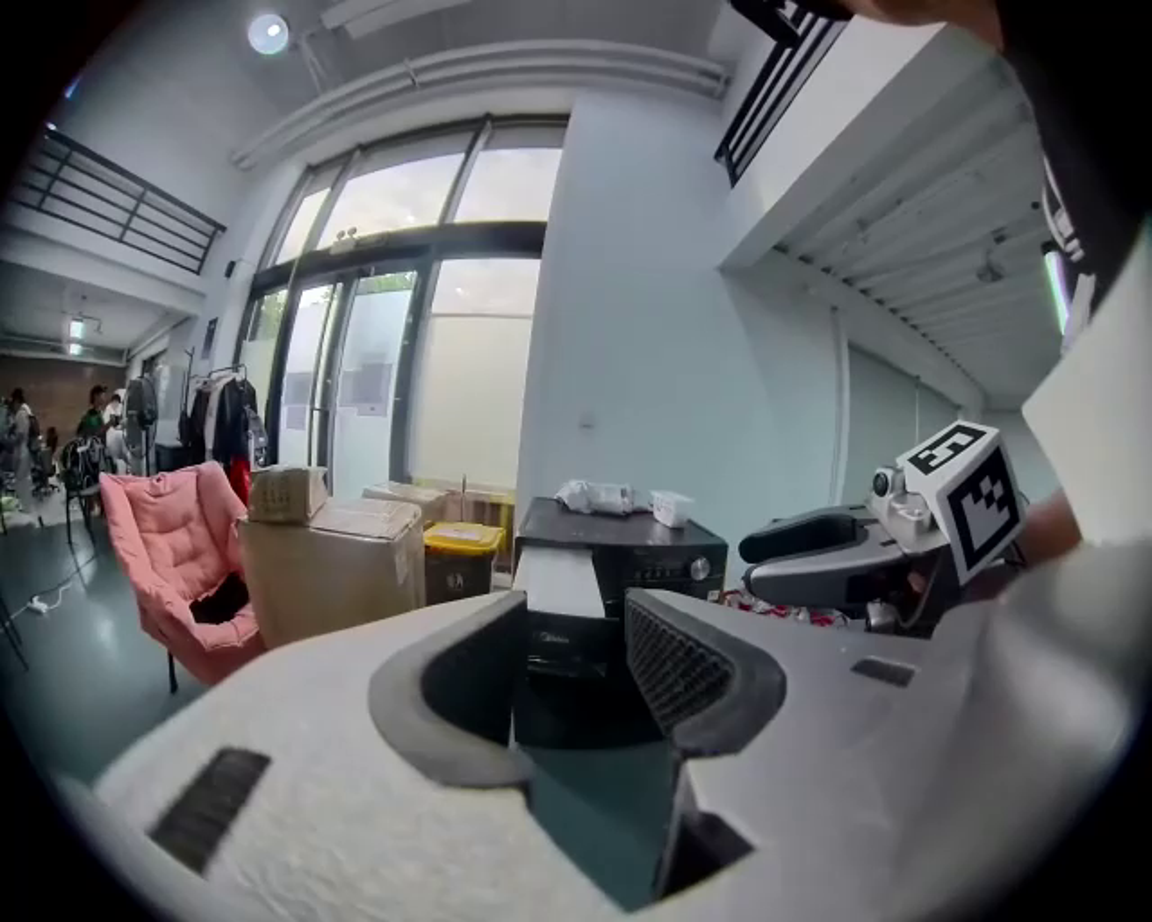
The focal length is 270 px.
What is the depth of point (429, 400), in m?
1.849
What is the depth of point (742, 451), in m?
1.618
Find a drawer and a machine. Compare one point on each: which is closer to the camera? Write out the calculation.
Drawer: at (558, 582), depth ≈ 52.4 cm
Machine: at (630, 562), depth ≈ 66.7 cm
Compare the depths: 52.4 < 66.7
Answer: drawer
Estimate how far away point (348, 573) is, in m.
0.556
